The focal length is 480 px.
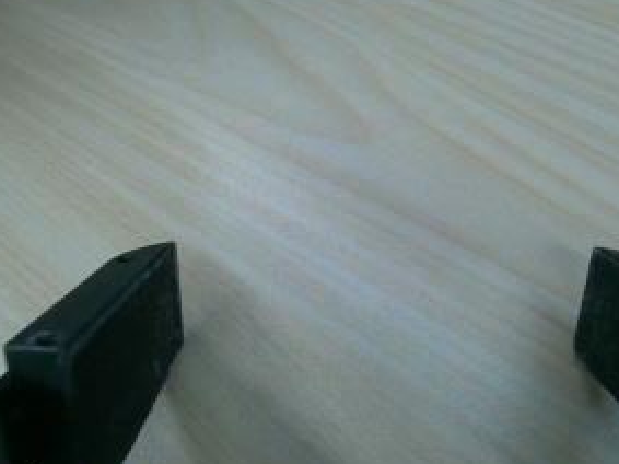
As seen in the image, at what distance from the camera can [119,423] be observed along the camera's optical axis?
0.228 feet

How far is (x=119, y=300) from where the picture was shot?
0.228 feet

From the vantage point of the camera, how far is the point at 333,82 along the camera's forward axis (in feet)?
0.45

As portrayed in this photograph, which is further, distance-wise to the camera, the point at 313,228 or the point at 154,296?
the point at 313,228

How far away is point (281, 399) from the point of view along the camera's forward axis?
0.10 meters

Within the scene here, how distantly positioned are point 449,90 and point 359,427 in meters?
0.09

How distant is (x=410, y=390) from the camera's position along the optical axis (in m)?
0.10

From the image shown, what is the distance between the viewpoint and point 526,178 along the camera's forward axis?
0.12m

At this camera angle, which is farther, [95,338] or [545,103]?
[545,103]

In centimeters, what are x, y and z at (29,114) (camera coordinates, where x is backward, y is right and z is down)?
(-13.5, -7.8, -3.3)

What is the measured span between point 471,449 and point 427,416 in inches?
0.39

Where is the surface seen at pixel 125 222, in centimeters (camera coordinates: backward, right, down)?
(-11.8, -4.5, -0.2)

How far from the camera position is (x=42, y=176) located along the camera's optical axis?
0.12 m

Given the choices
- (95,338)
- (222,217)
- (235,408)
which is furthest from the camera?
(222,217)

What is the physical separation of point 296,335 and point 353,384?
0.02 meters

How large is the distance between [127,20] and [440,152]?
0.11 meters

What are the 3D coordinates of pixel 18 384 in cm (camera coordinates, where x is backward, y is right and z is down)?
(-5.9, -3.5, 1.8)

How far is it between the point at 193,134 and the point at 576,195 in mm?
101

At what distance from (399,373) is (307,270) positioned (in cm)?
3.0

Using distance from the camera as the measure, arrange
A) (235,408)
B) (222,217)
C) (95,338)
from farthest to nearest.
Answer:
1. (222,217)
2. (235,408)
3. (95,338)

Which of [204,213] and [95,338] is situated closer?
[95,338]

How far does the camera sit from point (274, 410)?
9.6cm

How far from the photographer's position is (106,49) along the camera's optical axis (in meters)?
0.15
